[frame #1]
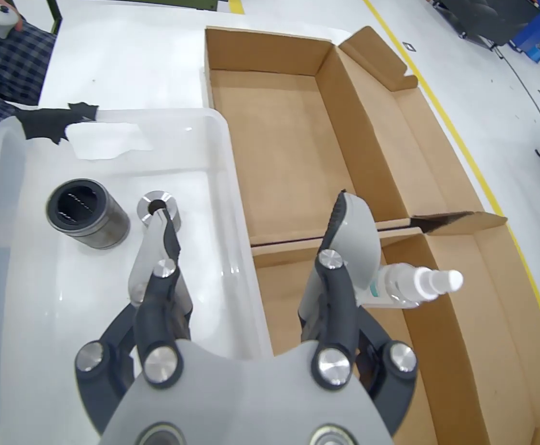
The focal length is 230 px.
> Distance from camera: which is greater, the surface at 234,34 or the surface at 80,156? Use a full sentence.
Of the surface at 234,34 and the surface at 80,156, the one with the larger depth is the surface at 234,34.
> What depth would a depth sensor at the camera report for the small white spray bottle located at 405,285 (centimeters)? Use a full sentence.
Measured from the camera, the small white spray bottle located at 405,285 is 20.2cm away.
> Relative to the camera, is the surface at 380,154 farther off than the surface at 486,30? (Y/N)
N
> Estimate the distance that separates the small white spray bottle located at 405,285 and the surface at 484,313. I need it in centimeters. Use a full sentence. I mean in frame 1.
The Euclidean distance from the small white spray bottle located at 405,285 to the surface at 484,313 measures 21.4cm.
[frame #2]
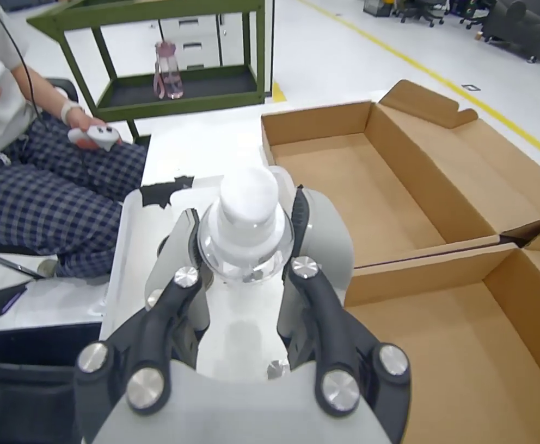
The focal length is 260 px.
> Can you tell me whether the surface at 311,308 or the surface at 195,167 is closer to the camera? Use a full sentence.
Between the surface at 311,308 and the surface at 195,167, the one more in the foreground is the surface at 311,308.
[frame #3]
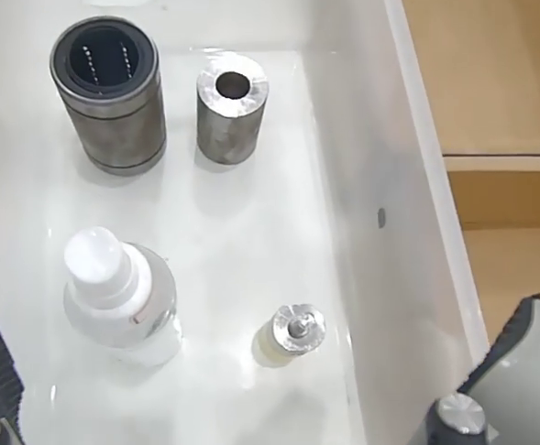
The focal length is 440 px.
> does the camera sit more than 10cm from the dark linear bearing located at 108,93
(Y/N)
Y
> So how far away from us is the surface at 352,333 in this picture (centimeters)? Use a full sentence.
Measured from the camera, the surface at 352,333 is 25.2cm away.
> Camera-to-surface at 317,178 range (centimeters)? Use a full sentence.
The distance from the camera to the surface at 317,178 comes out to 28.8cm.
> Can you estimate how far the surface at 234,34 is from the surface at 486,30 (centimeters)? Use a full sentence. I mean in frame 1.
A string stretched from the surface at 486,30 to the surface at 234,34 would measure 409.7cm.
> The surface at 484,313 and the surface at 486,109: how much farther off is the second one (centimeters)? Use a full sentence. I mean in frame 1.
The distance from the camera to the surface at 486,109 exceeds that to the surface at 484,313 by 170.5cm.
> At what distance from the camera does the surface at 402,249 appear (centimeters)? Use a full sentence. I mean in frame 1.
The depth at the surface at 402,249 is 30.7cm.
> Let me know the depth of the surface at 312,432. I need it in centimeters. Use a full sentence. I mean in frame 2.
The distance from the camera to the surface at 312,432 is 5.3cm.
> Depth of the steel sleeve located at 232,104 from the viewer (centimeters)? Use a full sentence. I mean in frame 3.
Relative to the camera, the steel sleeve located at 232,104 sits at a depth of 23.8cm.
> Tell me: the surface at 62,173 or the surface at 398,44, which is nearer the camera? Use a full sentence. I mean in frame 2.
Of the two, the surface at 62,173 and the surface at 398,44, the one nearest the camera is the surface at 62,173.
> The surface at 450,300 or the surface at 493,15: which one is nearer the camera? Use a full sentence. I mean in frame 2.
The nearer to the camera, of the surface at 450,300 and the surface at 493,15, is the surface at 450,300.
